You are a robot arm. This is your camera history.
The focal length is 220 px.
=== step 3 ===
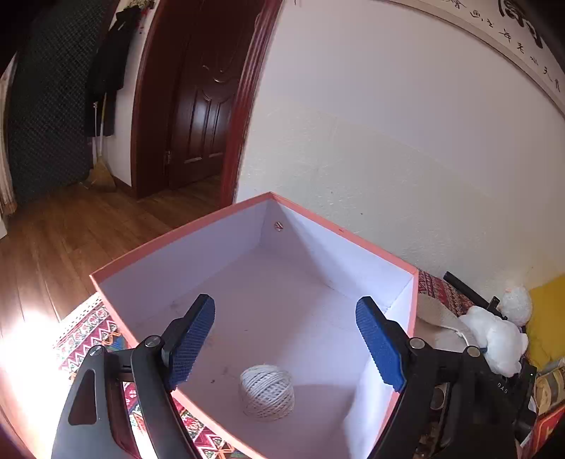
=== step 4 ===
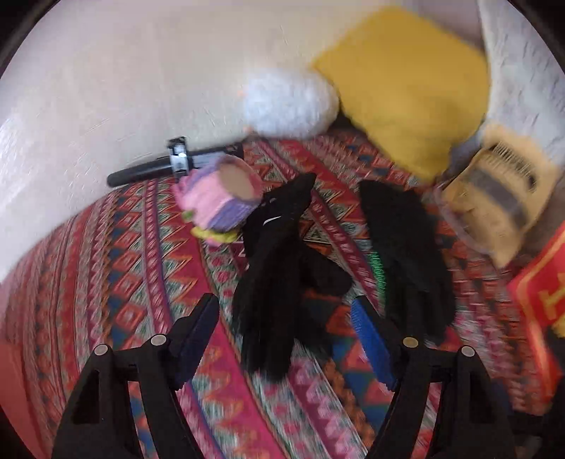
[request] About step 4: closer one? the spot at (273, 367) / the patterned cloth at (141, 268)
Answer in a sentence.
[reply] The nearer to the camera, of the spot at (273, 367) and the patterned cloth at (141, 268), is the spot at (273, 367).
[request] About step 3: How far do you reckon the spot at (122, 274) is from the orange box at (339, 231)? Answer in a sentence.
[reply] Measured point to point, the spot at (122, 274) and the orange box at (339, 231) are 315 millimetres apart.
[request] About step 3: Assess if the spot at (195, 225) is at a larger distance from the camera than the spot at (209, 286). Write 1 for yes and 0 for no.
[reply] 0
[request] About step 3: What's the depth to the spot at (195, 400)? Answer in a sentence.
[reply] The range from the camera to the spot at (195, 400) is 187 millimetres.
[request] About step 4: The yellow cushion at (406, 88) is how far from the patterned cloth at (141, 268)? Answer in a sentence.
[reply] The vector from the patterned cloth at (141, 268) to the yellow cushion at (406, 88) has a length of 564 millimetres.
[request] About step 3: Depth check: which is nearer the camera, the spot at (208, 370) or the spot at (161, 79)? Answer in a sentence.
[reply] Measured from the camera, the closer of the spot at (208, 370) and the spot at (161, 79) is the spot at (208, 370).
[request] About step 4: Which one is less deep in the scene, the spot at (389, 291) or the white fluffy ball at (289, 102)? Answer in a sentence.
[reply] Measured from the camera, the closer of the spot at (389, 291) and the white fluffy ball at (289, 102) is the spot at (389, 291).
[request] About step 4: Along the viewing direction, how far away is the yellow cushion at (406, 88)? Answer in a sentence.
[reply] The z-distance from the camera to the yellow cushion at (406, 88) is 282 millimetres.
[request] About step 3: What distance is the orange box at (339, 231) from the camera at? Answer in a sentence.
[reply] The camera sees the orange box at (339, 231) at a depth of 347 millimetres.
